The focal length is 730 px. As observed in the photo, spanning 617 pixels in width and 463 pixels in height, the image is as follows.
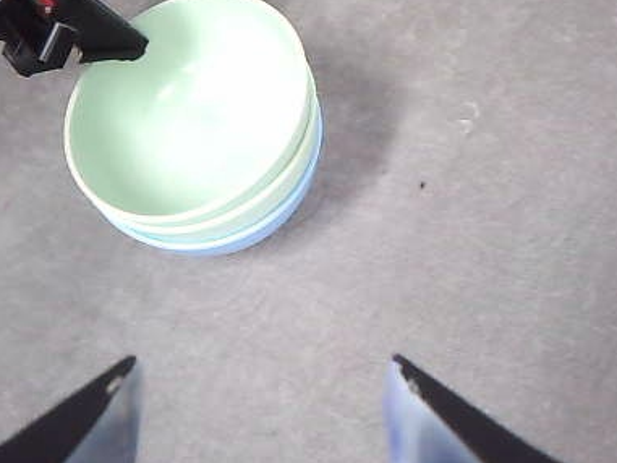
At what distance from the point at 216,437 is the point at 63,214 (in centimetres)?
17.2

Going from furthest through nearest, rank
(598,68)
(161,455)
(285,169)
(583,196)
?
(598,68), (583,196), (161,455), (285,169)

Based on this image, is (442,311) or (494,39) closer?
(442,311)

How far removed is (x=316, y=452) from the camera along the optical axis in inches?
14.81

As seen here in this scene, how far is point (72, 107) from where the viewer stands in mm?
384

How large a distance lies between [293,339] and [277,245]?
57 millimetres

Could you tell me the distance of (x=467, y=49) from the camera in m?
0.457

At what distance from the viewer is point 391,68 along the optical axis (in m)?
0.460

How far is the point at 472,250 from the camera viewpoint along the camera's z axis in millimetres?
407

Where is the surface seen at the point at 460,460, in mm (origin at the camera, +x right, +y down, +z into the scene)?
(20, 30, 97)

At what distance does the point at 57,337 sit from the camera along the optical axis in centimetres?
41.8

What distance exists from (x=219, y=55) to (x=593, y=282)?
0.790ft

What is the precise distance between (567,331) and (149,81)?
26.8 cm

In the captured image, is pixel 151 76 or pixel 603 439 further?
pixel 151 76

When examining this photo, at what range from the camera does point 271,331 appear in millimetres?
404

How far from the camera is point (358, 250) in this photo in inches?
16.40

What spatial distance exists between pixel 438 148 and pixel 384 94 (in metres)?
0.050

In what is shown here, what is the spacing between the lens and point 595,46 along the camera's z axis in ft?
1.464

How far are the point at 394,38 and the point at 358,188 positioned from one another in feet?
0.351

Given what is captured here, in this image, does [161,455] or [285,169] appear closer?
[285,169]

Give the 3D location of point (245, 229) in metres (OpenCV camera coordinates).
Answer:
(-0.032, -0.001, 0.371)

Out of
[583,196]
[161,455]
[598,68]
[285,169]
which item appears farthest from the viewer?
[598,68]

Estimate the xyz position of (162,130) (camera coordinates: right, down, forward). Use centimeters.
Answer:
(-8.8, -6.1, 43.5)
